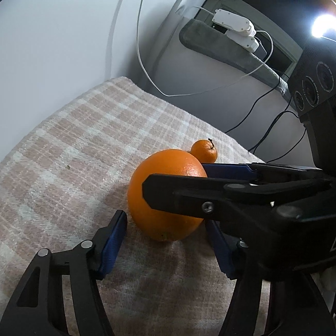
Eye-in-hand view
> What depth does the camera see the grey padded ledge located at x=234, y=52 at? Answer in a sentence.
The z-distance from the camera to the grey padded ledge located at x=234, y=52 is 296 mm.
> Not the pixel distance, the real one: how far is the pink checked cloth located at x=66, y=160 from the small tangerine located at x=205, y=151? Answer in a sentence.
Measured point to point, the pink checked cloth located at x=66, y=160 and the small tangerine located at x=205, y=151 are 156 mm apart.
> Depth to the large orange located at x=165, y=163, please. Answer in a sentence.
The large orange located at x=165, y=163 has a depth from the camera of 111 mm.
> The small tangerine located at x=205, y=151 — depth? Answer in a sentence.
The range from the camera to the small tangerine located at x=205, y=151 is 193 mm.
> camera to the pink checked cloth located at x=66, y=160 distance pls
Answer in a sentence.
The scene depth at the pink checked cloth located at x=66, y=160 is 129 mm.
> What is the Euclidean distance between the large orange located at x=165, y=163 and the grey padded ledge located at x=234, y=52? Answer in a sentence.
The 3D distance between the large orange located at x=165, y=163 and the grey padded ledge located at x=234, y=52 comes to 382 mm.
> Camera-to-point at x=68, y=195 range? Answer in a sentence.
The camera sees the point at x=68, y=195 at a depth of 111 mm.
